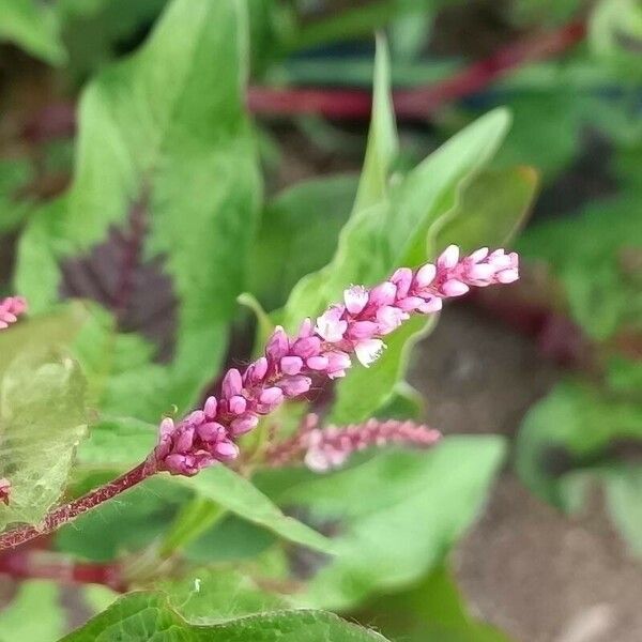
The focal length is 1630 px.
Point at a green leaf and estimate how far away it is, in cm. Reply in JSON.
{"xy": [361, 210], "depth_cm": 14.4}
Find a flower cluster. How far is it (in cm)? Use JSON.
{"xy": [321, 354], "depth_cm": 10.2}
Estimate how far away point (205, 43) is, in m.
0.155
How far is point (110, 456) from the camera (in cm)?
12.1
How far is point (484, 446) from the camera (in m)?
0.190
